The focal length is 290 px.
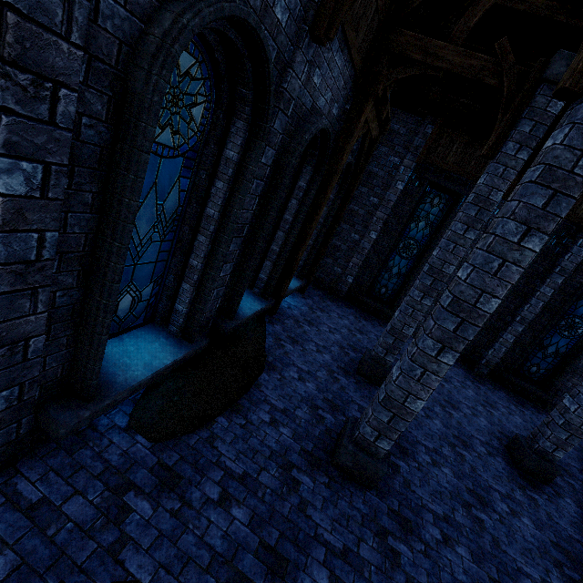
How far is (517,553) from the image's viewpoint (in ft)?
15.0

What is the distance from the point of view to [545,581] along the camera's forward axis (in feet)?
14.2

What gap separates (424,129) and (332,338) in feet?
25.4

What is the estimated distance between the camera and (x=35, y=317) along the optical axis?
2387mm

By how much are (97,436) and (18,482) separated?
75 cm

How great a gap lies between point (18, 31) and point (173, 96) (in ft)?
5.48

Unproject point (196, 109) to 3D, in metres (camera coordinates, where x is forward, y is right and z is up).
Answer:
(3.38, -1.10, 2.11)

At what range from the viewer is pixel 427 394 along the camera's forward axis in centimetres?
392

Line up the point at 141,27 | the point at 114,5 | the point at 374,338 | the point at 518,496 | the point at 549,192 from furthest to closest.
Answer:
the point at 374,338, the point at 518,496, the point at 549,192, the point at 141,27, the point at 114,5

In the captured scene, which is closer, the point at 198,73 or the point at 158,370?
the point at 198,73

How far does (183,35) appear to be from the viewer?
6.87 feet

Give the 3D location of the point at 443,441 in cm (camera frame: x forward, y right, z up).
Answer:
(637, 331, -328)

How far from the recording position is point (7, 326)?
2229mm

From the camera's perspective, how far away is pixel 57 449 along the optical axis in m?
3.24

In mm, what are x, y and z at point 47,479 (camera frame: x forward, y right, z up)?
(2975, -2487, -1920)

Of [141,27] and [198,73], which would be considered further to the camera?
[198,73]

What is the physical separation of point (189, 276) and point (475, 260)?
3.81 meters

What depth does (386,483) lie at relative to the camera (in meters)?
4.72

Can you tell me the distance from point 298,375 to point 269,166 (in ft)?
13.8

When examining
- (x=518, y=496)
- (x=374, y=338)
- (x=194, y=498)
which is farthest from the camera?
(x=374, y=338)

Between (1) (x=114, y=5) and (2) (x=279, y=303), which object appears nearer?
(1) (x=114, y=5)

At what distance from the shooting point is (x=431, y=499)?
4801mm

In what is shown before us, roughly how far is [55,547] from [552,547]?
726 centimetres
